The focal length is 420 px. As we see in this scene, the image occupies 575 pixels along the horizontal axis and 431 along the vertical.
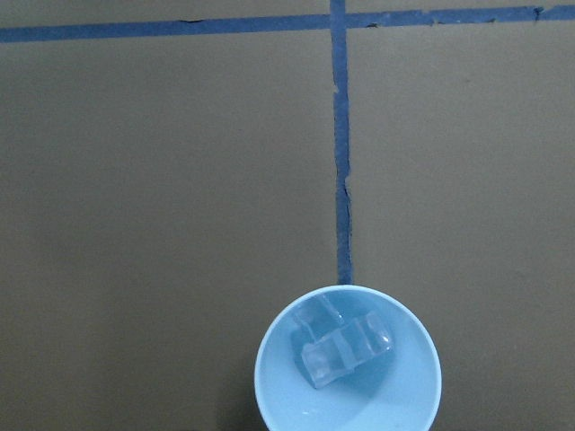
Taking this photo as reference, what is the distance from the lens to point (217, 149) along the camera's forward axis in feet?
0.865

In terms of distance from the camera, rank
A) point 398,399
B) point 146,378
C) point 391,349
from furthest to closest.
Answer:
1. point 146,378
2. point 391,349
3. point 398,399

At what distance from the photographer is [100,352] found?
0.258m

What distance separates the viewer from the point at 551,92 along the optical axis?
0.850ft

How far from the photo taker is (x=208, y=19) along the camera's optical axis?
0.882 feet

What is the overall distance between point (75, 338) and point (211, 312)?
87mm

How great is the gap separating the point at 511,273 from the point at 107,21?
0.302m

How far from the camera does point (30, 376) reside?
0.258 m

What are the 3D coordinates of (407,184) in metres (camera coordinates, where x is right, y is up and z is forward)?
(0.074, 0.018, 0.258)

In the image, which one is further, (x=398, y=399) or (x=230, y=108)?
(x=230, y=108)

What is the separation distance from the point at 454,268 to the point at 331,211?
0.270ft

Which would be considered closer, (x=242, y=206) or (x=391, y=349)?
(x=391, y=349)

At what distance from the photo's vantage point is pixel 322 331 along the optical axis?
0.242 meters

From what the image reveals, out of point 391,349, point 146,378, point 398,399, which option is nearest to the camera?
point 398,399

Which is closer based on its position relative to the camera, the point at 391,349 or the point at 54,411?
the point at 391,349

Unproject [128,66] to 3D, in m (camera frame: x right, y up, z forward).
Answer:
(-0.104, 0.095, 0.269)

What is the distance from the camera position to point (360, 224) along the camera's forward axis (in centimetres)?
25.8

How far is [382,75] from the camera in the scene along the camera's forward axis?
26.3 centimetres

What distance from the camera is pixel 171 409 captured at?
0.254 metres

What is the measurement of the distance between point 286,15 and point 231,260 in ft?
0.528

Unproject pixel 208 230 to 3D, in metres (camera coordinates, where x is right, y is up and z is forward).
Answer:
(-0.050, -0.010, 0.261)

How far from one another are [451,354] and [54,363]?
0.803 feet
